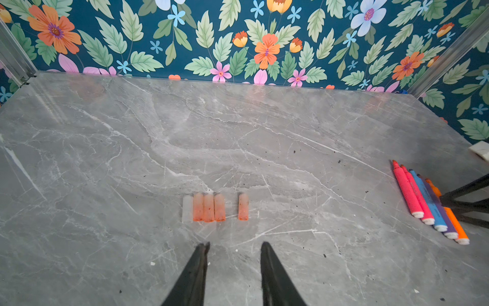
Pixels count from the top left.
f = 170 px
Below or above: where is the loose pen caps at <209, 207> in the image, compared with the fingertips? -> above
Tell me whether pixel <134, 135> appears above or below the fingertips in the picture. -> above
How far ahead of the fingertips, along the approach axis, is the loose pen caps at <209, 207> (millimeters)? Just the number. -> 132
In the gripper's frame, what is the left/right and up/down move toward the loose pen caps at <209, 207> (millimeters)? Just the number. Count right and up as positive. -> -35, -91
